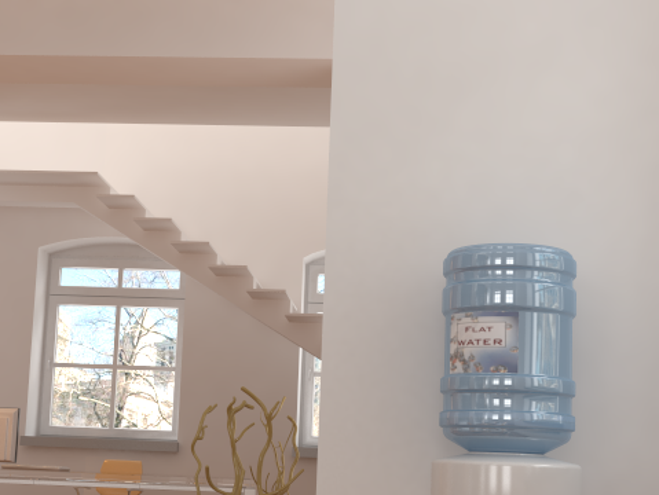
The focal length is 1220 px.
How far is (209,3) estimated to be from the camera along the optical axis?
21.6 feet

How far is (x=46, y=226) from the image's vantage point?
1048cm

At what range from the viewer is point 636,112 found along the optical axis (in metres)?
3.84

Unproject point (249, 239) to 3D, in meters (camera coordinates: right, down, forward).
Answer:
(-0.68, -0.06, 10.37)

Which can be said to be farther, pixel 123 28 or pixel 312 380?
pixel 312 380

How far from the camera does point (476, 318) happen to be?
11.0 ft

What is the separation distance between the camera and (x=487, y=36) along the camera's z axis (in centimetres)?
391

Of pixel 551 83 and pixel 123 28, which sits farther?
pixel 123 28

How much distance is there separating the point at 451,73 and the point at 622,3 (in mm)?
578

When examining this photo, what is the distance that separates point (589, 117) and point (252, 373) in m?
6.65

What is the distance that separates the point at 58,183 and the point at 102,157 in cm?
89

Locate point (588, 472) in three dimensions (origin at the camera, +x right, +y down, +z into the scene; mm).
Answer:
(772, 673, 3652)

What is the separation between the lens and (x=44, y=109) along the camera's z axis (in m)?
9.02

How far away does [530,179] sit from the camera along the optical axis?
3.82 m

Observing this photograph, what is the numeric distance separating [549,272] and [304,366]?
7.25 meters

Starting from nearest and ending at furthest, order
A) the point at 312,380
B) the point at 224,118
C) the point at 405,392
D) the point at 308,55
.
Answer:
the point at 405,392
the point at 308,55
the point at 224,118
the point at 312,380

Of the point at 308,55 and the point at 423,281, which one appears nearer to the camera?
the point at 423,281

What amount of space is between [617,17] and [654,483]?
4.75 ft

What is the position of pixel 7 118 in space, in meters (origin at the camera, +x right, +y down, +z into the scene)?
(-2.47, -0.98, 9.31)

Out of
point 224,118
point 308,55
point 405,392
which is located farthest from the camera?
point 224,118

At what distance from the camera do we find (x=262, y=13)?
6.55 meters

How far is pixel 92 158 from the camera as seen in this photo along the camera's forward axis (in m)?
10.6

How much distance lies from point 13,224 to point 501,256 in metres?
7.85
